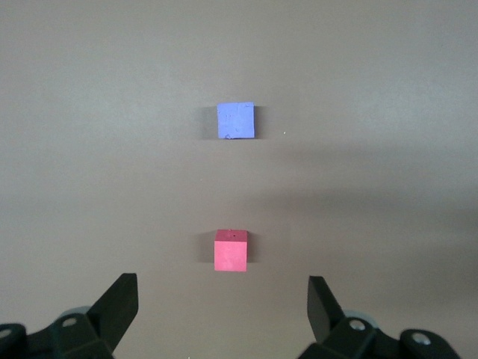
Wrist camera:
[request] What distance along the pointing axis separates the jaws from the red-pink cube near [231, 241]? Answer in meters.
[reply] 0.364 m
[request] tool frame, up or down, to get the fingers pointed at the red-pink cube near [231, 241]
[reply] Down
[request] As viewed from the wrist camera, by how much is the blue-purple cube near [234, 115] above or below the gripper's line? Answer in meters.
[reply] Up 0.146 m
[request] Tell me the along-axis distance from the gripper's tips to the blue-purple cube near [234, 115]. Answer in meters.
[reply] 0.337 m
